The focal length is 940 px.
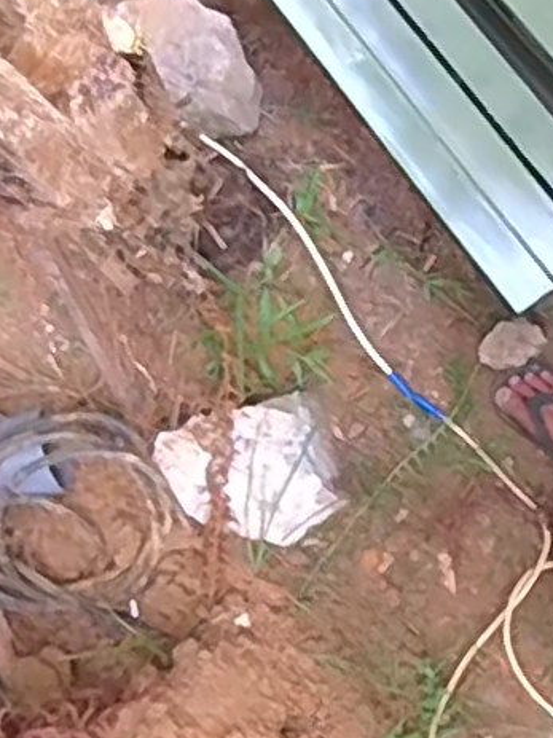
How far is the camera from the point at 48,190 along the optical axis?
2.688ft

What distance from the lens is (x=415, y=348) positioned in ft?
4.416

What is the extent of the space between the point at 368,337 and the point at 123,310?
0.354 meters

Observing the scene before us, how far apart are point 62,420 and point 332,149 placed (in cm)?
55.4

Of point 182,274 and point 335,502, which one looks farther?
point 335,502

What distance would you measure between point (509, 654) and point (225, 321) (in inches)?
22.65

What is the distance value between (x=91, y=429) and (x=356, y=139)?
57.3cm

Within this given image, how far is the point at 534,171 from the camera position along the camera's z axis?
1087 millimetres

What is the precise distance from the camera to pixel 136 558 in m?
1.344

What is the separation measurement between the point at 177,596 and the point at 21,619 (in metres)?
0.231

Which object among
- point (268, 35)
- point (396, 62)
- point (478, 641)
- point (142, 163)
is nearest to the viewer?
point (142, 163)

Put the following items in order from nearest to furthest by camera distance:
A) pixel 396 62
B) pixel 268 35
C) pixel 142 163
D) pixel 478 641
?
pixel 142 163
pixel 396 62
pixel 478 641
pixel 268 35

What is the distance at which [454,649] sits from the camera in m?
1.262

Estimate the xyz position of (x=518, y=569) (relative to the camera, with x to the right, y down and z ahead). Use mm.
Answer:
(328, 270, 1276)

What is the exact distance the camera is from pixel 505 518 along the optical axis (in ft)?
4.226

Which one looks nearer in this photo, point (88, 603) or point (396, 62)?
point (396, 62)

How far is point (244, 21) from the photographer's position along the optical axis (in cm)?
146.5

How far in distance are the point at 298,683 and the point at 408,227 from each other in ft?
2.115

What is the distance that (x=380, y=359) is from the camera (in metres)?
1.339

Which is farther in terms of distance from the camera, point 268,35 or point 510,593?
point 268,35

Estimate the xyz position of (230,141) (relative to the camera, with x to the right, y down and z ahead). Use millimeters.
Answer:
(-67, -332, 1361)

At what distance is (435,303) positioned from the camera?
1.352m

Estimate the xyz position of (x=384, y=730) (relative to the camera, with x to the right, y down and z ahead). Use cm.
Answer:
(14.0, 45.9, 123.4)
